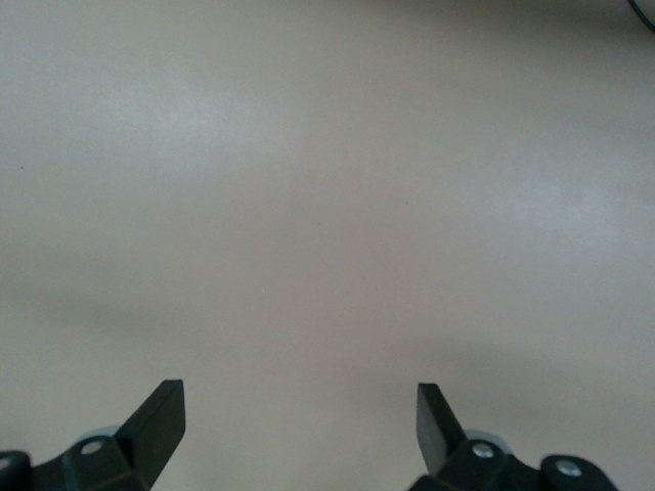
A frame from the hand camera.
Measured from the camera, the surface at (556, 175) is 551 millimetres away.
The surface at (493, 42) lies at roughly 537 millimetres from the camera.
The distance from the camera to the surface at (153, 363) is 587 millimetres.
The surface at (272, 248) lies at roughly 568 millimetres from the camera.
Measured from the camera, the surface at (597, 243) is 557 millimetres away.
